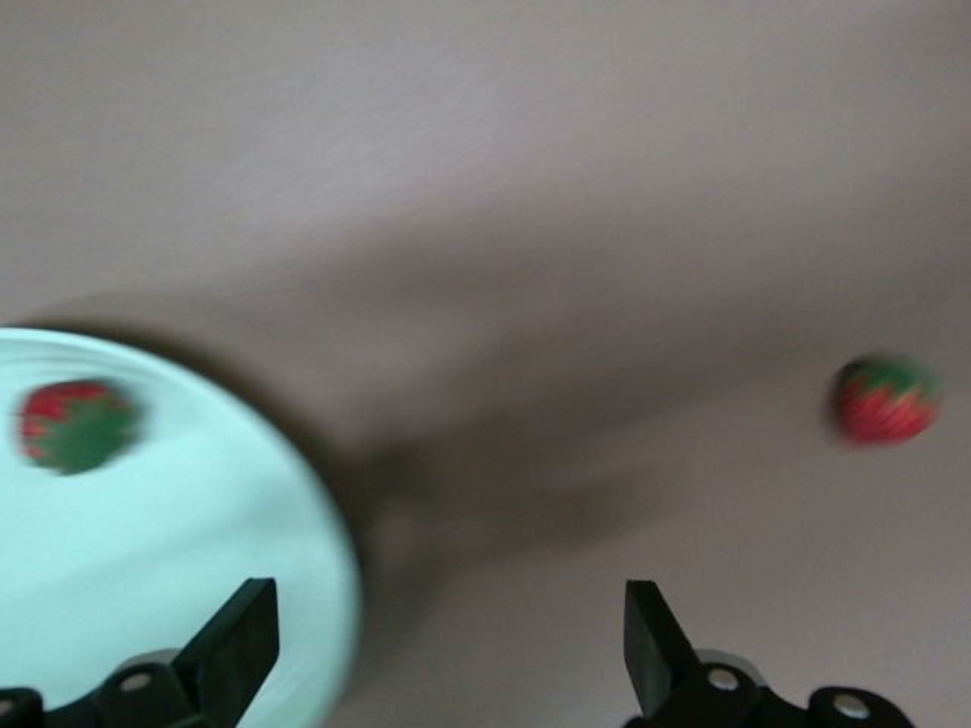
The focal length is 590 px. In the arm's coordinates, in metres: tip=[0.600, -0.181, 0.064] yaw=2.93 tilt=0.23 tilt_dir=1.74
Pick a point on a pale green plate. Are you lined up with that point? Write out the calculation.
Pale green plate: at (123, 554)
Going straight down, the gripper lands at: (448, 477)
Error right in the picture ≈ -0.125 m
Error up in the picture ≈ -0.022 m
Picture right, in the arm's axes = (cos(yaw), sin(yaw)) = (cos(2.93), sin(2.93)) = (-0.978, 0.210)
Picture up, in the arm's axes = (-sin(yaw), cos(yaw)) = (-0.210, -0.978)
Move = error right * picture right + error up * picture up = -0.125 * (-0.978, 0.210) + (-0.022) * (-0.210, -0.978) = (0.127, -0.005) m
Target = tip + move = (0.600, -0.181) + (0.127, -0.005) = (0.727, -0.186) m
Length of the move = sqrt(0.127^2 + (-0.005)^2) = 0.127 m
Lined up (within 0.02 m)? 0.127 >= 0.02, so no
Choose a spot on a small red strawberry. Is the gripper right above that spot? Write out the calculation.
Small red strawberry: at (76, 423)
Going straight down, the gripper lands at: (448, 477)
Error right in the picture ≈ -0.118 m
Error up in the picture ≈ 0.039 m
Picture right, in the arm's axes = (cos(yaw), sin(yaw)) = (cos(2.93), sin(2.93)) = (-0.978, 0.210)
Picture up, in the arm's axes = (-sin(yaw), cos(yaw)) = (-0.210, -0.978)
Move = error right * picture right + error up * picture up = -0.118 * (-0.978, 0.210) + 0.039 * (-0.210, -0.978) = (0.107, -0.063) m
Target = tip + move = (0.600, -0.181) + (0.107, -0.063) = (0.707, -0.244) m
Length of the move = sqrt(0.107^2 + (-0.063)^2) = 0.124 m
Lined up (within 0.02 m)? 0.124 >= 0.02, so no
